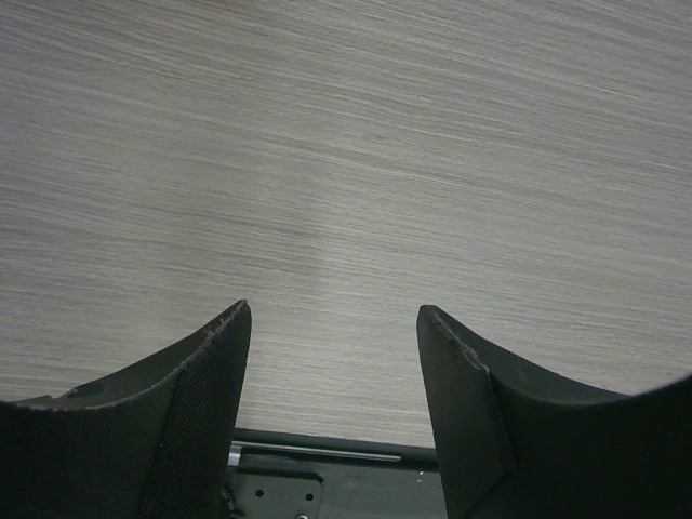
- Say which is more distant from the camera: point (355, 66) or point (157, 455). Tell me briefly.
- Looks like point (355, 66).
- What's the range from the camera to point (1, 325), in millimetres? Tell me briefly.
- 301 mm.
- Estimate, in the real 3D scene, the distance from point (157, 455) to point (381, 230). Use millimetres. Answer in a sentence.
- My estimate is 280 mm.
